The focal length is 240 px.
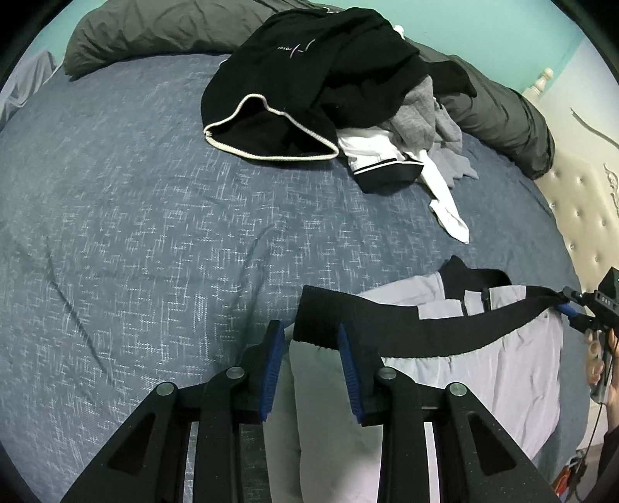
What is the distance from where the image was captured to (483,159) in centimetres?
53.8

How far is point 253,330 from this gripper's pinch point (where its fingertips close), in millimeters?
70

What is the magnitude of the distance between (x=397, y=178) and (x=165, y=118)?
321 mm

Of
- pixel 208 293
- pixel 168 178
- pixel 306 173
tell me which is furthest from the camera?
pixel 306 173

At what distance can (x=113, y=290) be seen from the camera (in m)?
0.15

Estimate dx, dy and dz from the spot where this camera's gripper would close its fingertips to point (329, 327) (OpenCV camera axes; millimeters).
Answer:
(13, 4, 37)

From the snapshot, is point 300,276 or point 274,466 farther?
point 300,276

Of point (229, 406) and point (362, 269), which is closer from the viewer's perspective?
point (229, 406)

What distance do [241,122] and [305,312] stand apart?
0.775 ft

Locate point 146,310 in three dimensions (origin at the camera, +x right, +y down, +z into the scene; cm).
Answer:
(-13.1, 3.1, 15.9)

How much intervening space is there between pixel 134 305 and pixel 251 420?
154 millimetres

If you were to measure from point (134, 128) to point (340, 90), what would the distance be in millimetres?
273

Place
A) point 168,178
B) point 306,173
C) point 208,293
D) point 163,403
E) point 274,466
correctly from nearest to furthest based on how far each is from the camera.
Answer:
point 163,403, point 274,466, point 208,293, point 168,178, point 306,173

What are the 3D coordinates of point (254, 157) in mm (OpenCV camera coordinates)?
(-61, -124, 238)

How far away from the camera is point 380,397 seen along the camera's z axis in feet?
0.23

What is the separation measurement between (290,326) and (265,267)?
0.06 meters

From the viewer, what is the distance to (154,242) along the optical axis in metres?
0.18

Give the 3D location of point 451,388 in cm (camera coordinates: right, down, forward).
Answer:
(5.0, 4.1, 6.9)

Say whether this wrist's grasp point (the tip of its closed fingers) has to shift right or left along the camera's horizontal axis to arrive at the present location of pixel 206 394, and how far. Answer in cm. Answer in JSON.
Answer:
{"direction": "left", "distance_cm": 3.3}

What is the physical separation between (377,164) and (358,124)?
58mm

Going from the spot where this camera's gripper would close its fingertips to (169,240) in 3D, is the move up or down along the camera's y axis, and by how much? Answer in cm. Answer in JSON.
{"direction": "up", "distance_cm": 6.2}

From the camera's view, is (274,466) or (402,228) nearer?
(274,466)

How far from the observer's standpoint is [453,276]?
26.0cm

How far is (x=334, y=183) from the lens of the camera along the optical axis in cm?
28.0

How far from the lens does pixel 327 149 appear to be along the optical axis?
0.26m

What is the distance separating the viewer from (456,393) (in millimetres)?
66

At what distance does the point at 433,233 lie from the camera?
307mm
